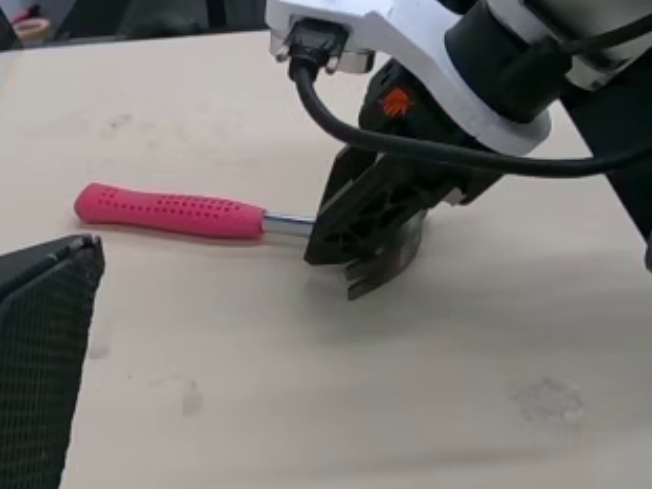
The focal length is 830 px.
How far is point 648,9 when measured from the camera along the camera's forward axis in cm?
27.8

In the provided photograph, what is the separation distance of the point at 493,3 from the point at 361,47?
5.1cm

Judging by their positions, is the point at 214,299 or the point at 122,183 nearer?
the point at 214,299

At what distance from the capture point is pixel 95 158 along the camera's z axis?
48.7 cm

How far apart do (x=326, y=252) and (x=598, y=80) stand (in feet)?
0.439

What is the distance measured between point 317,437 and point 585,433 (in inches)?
3.78

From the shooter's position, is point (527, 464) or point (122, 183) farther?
point (122, 183)

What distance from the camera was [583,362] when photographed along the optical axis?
12.82 inches

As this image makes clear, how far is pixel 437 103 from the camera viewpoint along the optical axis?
1.029ft

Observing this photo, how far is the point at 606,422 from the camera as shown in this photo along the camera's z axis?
0.303 metres

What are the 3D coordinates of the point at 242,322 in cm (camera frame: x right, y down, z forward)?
(-3.6, 3.3, 35.6)

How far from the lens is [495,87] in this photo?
0.992 feet

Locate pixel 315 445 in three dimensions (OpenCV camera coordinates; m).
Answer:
(-0.004, 0.072, 0.302)

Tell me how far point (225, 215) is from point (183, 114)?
147mm

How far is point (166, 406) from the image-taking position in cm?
32.1

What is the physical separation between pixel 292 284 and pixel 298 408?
0.073m

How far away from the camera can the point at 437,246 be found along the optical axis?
0.388 meters

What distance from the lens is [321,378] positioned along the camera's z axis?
0.327 metres

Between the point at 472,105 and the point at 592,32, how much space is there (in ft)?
0.161

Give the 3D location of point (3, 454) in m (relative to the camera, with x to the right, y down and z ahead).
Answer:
(-0.028, 0.018, 0.073)

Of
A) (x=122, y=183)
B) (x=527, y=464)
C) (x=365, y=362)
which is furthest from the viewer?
(x=122, y=183)

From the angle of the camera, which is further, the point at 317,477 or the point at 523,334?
the point at 523,334

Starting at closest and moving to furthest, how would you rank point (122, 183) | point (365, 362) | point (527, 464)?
1. point (527, 464)
2. point (365, 362)
3. point (122, 183)
